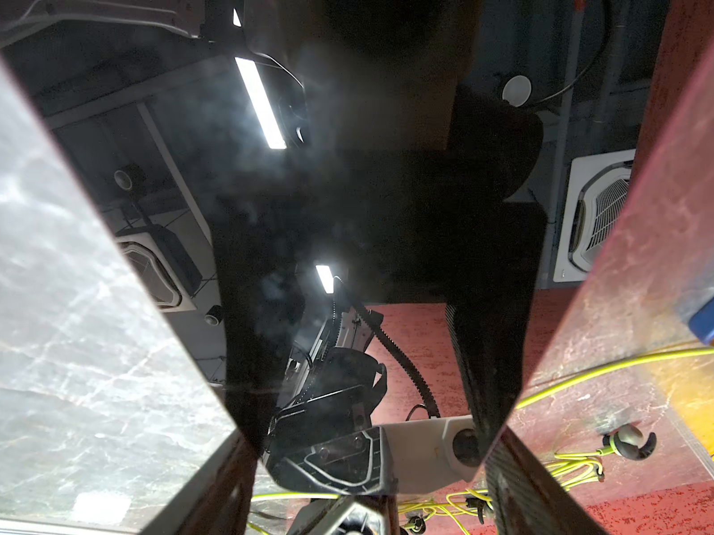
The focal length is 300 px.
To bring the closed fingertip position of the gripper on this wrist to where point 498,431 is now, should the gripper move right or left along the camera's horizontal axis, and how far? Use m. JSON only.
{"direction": "right", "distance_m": 0.036}

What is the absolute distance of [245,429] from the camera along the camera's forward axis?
0.089m

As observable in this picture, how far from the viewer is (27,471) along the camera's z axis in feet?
0.401

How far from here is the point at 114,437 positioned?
0.364ft

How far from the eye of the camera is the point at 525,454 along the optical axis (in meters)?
0.075

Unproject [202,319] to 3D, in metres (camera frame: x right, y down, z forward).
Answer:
(-0.034, 0.011, 0.067)

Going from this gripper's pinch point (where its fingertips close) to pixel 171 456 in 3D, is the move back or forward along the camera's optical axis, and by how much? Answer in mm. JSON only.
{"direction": "forward", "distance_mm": 34}

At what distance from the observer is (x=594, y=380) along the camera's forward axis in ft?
0.426

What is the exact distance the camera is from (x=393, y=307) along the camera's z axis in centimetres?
6.5

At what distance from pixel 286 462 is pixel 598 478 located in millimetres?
361

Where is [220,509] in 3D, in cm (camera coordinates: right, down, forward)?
(-3.3, 5.5, 7.4)

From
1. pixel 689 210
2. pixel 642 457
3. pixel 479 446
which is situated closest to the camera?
pixel 689 210

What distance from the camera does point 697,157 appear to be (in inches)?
2.25

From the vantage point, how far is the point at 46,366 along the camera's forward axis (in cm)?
7.9

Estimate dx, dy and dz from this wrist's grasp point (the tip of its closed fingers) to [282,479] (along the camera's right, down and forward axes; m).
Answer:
(-0.030, 0.020, 0.011)

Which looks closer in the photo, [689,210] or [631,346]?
[689,210]

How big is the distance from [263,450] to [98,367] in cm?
5.1

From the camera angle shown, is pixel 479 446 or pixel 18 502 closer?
pixel 479 446

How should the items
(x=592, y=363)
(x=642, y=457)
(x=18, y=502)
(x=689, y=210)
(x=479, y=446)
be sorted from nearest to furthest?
(x=689, y=210) < (x=479, y=446) < (x=592, y=363) < (x=18, y=502) < (x=642, y=457)

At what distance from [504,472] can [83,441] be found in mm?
139

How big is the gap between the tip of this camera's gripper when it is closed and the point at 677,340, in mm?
126

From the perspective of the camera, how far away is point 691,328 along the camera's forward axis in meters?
0.103

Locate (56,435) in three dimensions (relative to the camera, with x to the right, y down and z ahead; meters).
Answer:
(-0.100, 0.053, 0.105)

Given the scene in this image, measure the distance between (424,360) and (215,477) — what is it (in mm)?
57

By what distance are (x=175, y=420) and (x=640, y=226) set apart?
149 millimetres

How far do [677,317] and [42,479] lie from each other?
0.253m

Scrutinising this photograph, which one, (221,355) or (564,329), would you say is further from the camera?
(564,329)
